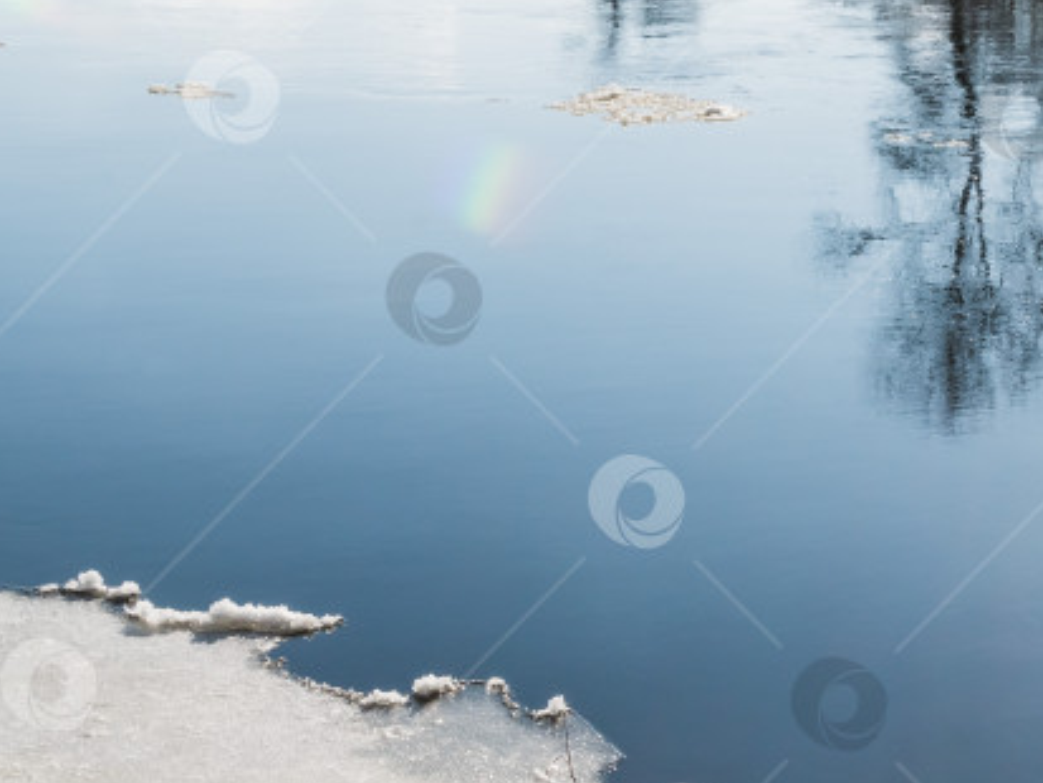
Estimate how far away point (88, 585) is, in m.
7.730
